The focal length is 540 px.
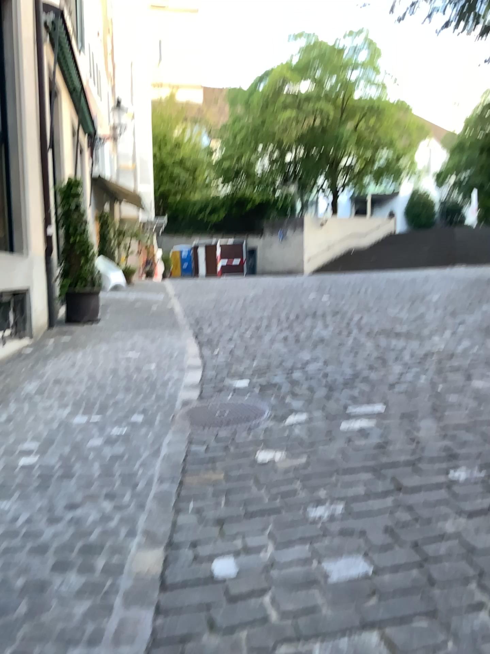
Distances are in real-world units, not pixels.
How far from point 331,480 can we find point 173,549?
1.01 metres

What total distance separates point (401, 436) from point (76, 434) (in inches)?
85.6

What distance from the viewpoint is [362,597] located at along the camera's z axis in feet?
6.49

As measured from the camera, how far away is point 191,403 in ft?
15.0

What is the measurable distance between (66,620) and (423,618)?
4.06 ft

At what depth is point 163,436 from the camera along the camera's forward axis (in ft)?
12.2

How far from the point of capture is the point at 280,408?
4.36m

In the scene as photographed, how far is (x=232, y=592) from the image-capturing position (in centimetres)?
203

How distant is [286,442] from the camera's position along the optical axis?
3580mm

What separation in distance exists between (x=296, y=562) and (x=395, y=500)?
74 cm

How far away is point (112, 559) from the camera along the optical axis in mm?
2244

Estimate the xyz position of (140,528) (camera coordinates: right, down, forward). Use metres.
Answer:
(-0.48, 0.96, 2.50)

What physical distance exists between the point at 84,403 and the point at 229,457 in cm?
157

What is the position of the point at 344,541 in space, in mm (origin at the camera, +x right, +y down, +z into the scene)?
(435, 959, 2344)

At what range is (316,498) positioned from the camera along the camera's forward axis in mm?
2758

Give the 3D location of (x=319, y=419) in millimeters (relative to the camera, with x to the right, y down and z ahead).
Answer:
(559, 738, 4035)

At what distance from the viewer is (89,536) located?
7.93ft
